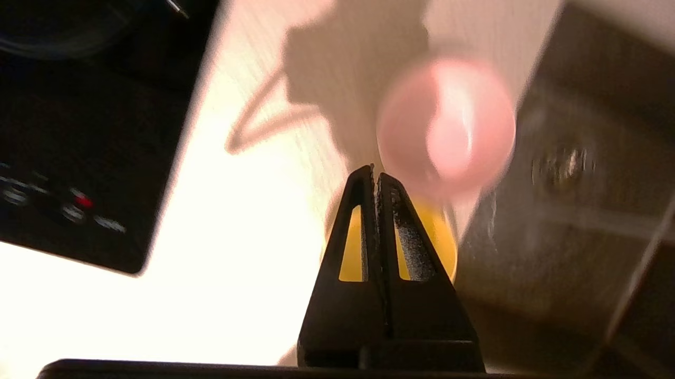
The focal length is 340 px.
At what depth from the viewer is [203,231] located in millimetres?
325

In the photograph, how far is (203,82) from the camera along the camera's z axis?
0.30m

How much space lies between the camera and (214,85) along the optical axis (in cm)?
29.7

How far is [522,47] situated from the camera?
329mm

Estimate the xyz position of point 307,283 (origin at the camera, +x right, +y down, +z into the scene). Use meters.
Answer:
(-0.033, 0.094, 0.355)

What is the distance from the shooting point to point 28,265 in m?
0.32

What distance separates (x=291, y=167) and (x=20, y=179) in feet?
0.78

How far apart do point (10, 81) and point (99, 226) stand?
137 mm

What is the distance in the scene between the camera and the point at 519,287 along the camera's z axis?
615 millimetres

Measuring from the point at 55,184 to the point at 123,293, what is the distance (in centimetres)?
12.0

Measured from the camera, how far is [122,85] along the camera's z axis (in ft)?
0.95

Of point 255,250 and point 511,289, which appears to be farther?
point 511,289

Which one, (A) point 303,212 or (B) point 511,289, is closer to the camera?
(A) point 303,212

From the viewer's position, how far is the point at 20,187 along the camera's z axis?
297 mm

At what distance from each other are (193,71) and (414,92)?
19.8 centimetres

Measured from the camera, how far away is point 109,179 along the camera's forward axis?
30.4cm

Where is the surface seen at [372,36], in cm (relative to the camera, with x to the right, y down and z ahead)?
(2.9, -14.1, 30.7)

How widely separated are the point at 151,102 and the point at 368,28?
0.663ft

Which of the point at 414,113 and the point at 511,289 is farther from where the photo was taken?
the point at 511,289

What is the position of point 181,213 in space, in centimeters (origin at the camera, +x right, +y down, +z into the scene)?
(-14.7, 1.9, 31.6)

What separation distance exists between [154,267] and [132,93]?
0.16 meters
